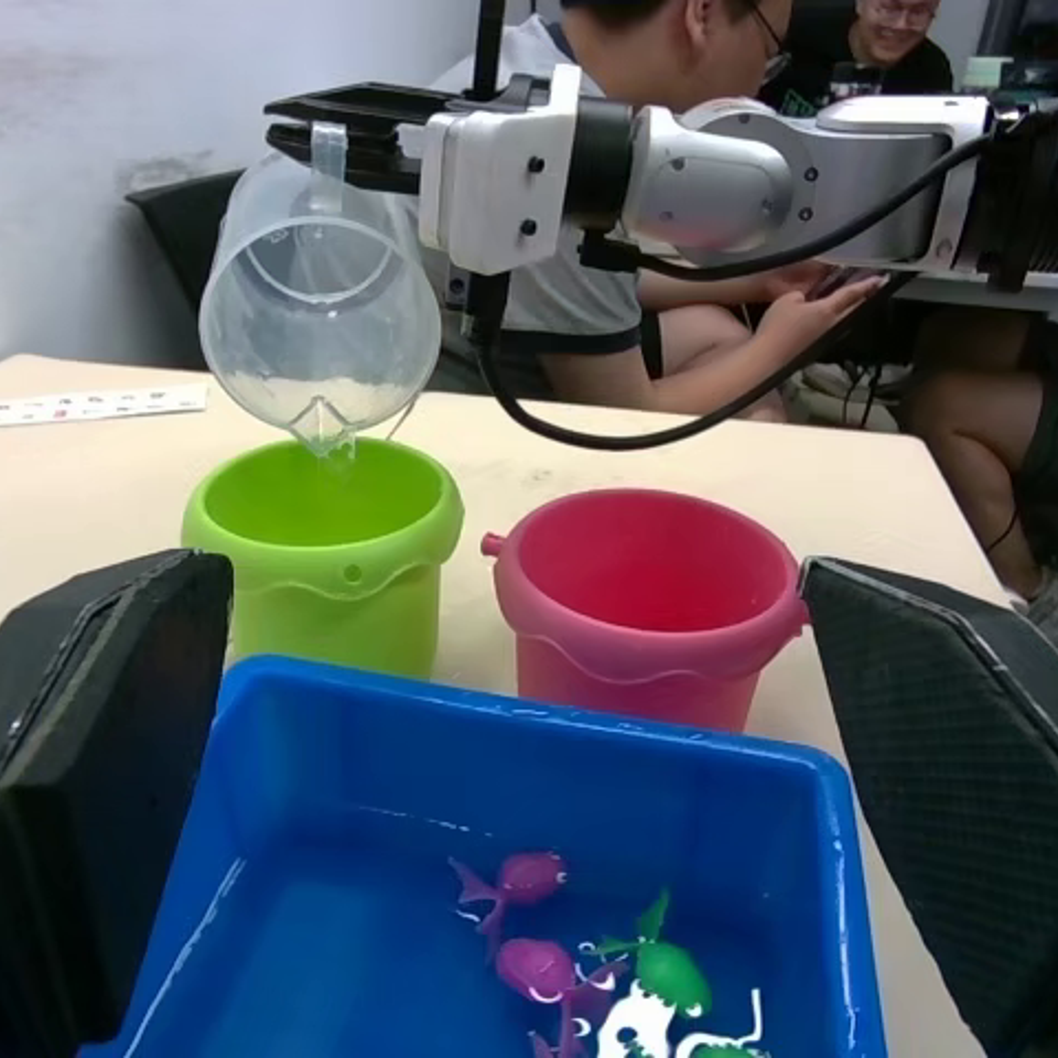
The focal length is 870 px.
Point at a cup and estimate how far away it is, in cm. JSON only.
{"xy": [355, 516], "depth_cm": 40.7}
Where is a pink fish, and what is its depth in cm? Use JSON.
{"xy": [532, 876], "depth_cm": 27.5}
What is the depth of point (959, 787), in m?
0.069
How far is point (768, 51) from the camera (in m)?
0.894
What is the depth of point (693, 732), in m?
0.258
